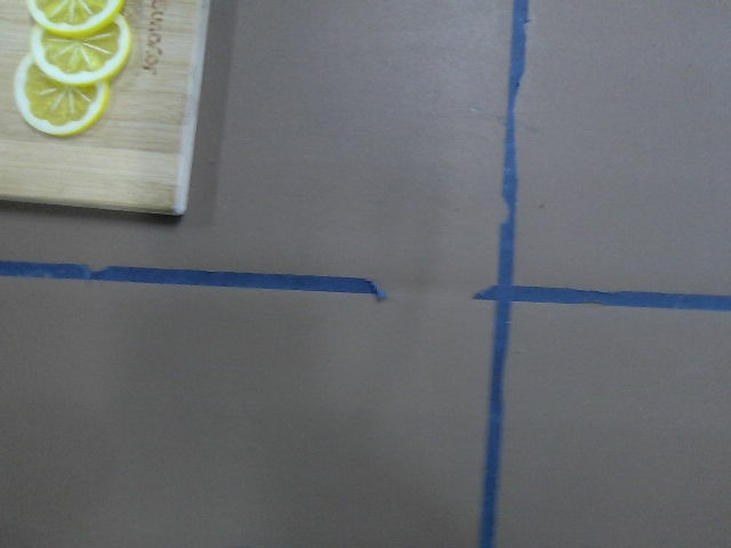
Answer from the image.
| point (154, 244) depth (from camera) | 13.4 in. |
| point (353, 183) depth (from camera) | 13.6 in. |
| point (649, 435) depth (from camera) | 13.5 in. |
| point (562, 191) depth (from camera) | 13.6 in. |
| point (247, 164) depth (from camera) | 13.5 in. |
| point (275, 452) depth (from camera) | 13.3 in. |
